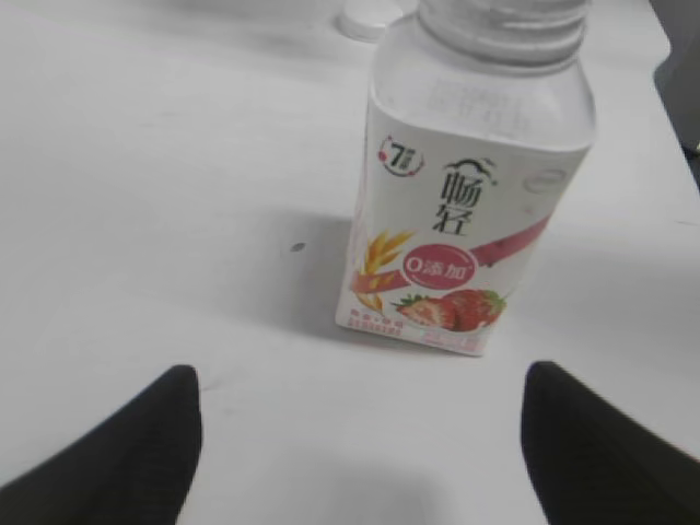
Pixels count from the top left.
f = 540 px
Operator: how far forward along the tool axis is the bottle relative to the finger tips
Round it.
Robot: 2cm
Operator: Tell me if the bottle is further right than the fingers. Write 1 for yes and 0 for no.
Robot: 1
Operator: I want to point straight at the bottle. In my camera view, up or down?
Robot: up
